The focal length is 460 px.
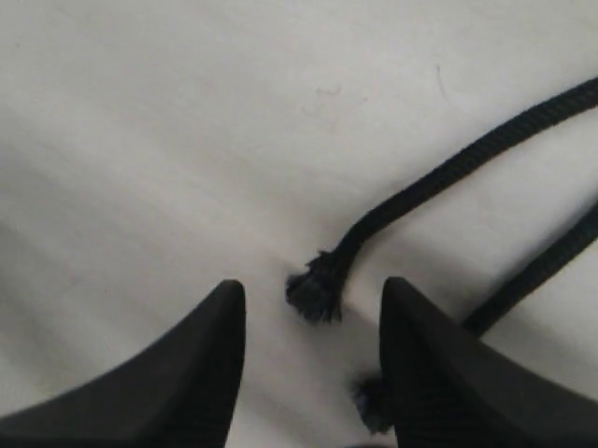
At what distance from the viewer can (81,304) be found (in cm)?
18.9

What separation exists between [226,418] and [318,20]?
121 mm

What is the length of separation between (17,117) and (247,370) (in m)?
0.138

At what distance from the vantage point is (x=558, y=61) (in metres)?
0.133

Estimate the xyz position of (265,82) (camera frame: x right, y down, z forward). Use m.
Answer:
(-0.011, -0.042, 0.158)

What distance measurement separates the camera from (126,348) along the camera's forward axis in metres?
0.184

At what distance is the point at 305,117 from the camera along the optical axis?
0.155 meters

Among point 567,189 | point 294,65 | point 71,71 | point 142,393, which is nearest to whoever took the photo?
point 142,393

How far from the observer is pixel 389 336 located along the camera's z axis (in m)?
0.110

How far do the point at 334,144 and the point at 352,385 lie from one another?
8.2 cm

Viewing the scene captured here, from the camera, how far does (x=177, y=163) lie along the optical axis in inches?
6.71

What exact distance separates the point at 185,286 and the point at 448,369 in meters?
0.120

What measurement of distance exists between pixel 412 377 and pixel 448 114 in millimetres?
83

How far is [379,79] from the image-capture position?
0.147 metres

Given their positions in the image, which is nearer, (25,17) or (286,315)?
(286,315)

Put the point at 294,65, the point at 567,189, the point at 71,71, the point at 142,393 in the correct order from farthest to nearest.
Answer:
the point at 71,71
the point at 294,65
the point at 567,189
the point at 142,393

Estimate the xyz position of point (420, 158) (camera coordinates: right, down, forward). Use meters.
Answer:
(0.039, -0.015, 0.146)

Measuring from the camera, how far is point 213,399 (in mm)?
88

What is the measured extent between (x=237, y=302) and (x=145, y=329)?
0.091 m

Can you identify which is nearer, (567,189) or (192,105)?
(567,189)

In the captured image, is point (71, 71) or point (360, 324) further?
point (71, 71)

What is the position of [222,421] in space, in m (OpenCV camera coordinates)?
(-0.016, 0.045, 0.096)

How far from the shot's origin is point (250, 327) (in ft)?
0.549
